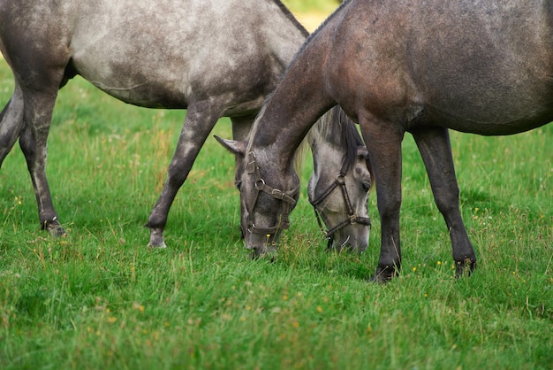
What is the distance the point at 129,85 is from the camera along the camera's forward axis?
40.4 ft

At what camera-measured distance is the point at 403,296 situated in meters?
8.87

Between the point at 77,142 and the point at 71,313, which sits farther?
the point at 77,142

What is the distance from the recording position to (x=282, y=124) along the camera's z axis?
10672 mm

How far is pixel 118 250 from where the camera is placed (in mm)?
10703

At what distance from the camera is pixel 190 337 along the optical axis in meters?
7.03

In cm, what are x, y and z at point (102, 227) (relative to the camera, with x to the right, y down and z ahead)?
(-162, 39, 1294)

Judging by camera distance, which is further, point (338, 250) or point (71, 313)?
point (338, 250)

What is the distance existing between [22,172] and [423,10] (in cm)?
846

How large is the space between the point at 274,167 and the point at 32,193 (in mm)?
4795

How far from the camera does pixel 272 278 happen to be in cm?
936

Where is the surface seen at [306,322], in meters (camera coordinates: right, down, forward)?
(0.16, 0.73, 7.42)

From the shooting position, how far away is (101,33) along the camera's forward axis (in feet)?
40.0

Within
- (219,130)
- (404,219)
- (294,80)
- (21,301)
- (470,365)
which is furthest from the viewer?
(219,130)

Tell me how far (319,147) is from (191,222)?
2.42 metres

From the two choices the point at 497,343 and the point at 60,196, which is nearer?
the point at 497,343

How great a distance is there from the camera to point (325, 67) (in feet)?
32.7

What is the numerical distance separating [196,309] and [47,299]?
2.93 ft

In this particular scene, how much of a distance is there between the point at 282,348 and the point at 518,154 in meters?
11.7

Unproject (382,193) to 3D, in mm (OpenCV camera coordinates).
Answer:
(757, 60, 9961)

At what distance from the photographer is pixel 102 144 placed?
722 inches

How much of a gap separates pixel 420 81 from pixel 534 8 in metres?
1.21

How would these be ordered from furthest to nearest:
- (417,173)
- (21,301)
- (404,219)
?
1. (417,173)
2. (404,219)
3. (21,301)
